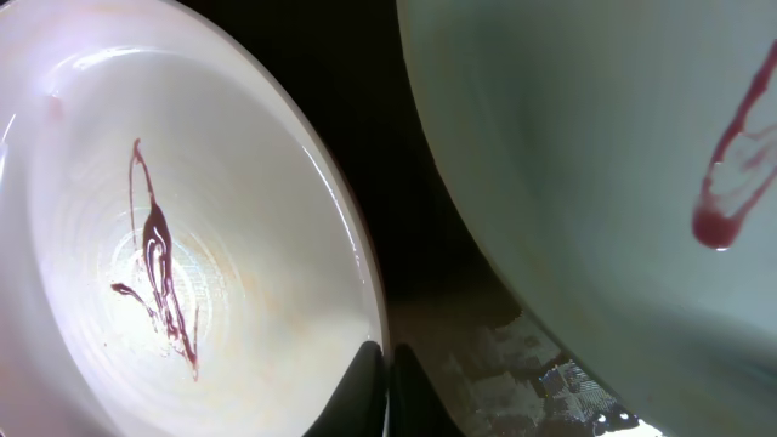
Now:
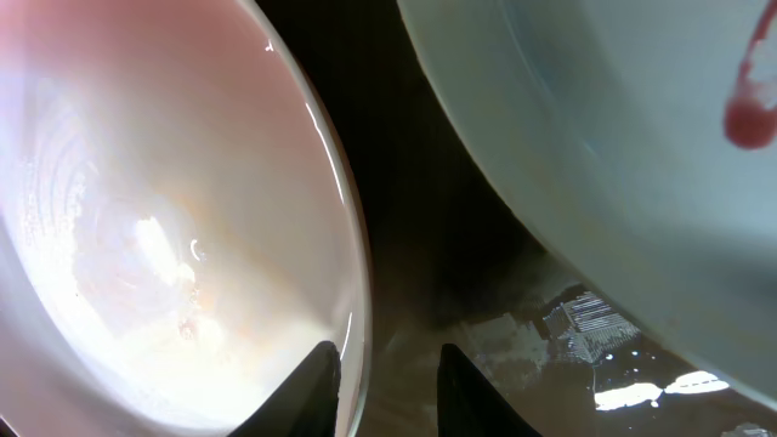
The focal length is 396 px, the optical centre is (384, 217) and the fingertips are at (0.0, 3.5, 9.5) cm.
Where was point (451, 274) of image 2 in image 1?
[455, 334]
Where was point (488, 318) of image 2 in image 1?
[489, 376]
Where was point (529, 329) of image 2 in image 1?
[527, 387]
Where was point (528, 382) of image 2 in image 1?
[526, 435]
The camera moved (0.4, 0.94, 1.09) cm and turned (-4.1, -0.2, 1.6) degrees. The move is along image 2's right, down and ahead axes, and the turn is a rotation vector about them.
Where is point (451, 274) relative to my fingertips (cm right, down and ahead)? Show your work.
Match in image 1: (455, 334)
Lens distortion: small
Without the rotation = (455, 334) rotated by (4.1, 0.2, -1.6) degrees = (458, 302)
Shift in y = 302 - 274 = 28 px
Pixels from centre = 302 - 217 = 85 px
Depth = (focal length * move down - pixels from centre * move ahead) / shift = (396 * 0.94 - 85 * 1.09) / 28 = (372.24 - 92.65) / 28 = 279.59 / 28 = 10.0 cm
Right of the camera = (x - centre x) * depth / focal length = (451 - 384) * 10.0 / 396 = 1.7 cm
Down from the camera = (y - centre y) * depth / focal length = (274 - 217) * 10.0 / 396 = 1.4 cm
Offset = (right, down, depth) - fingertips = (1.7, 1.4, 10.0) - (0.0, 3.5, 9.5) = (1.7, -2.1, 0.5) cm
Between the fingers? maybe
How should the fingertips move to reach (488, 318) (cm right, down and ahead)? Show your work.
Match in image 1: (489, 376)
Lens distortion: small
Without the rotation = (489, 376) rotated by (4.1, 0.2, -1.6) degrees = (492, 341)
Shift in y = 341 - 318 = 23 px
Pixels from centre = 341 - 217 = 124 px
Depth = (focal length * move down - pixels from centre * move ahead) / shift = (396 * 0.94 - 124 * 1.09) / 23 = (372.24 - 135.16) / 23 = 237.08 / 23 = 10.3 cm
Right of the camera = (x - centre x) * depth / focal length = (488 - 384) * 10.3 / 396 = 2.7 cm
Down from the camera = (y - centre y) * depth / focal length = (318 - 217) * 10.3 / 396 = 2.6 cm
Offset = (right, down, depth) - fingertips = (2.7, 2.6, 10.3) - (0.0, 3.5, 9.5) = (2.7, -0.9, 0.8) cm
Between the fingers? maybe
